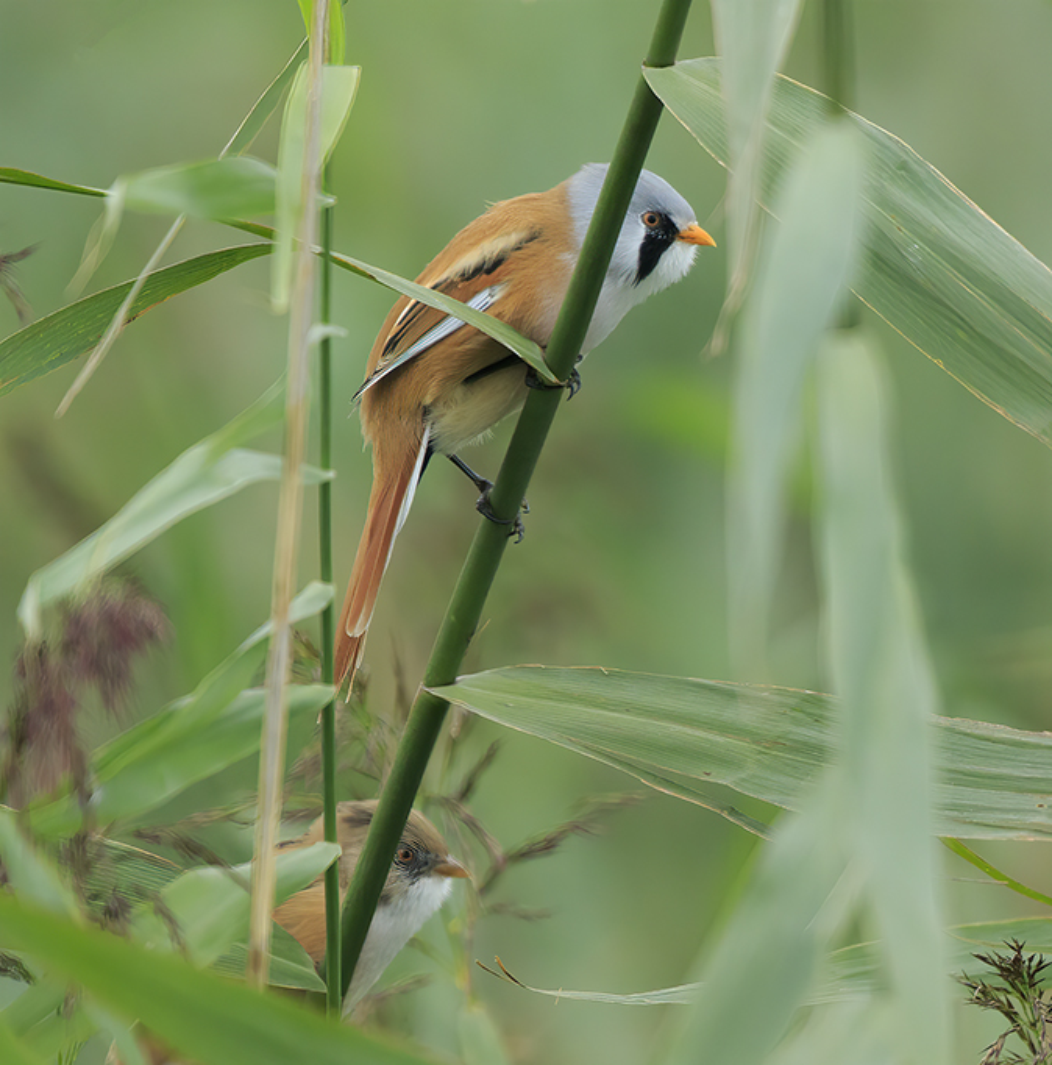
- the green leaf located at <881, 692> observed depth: 337 millimetres
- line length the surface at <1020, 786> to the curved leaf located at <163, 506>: 248 millimetres
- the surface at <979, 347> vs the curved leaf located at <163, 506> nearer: the curved leaf located at <163, 506>
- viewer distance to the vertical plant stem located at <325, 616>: 433 millimetres
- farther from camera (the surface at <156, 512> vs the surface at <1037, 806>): the surface at <1037, 806>
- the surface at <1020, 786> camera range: 449 millimetres
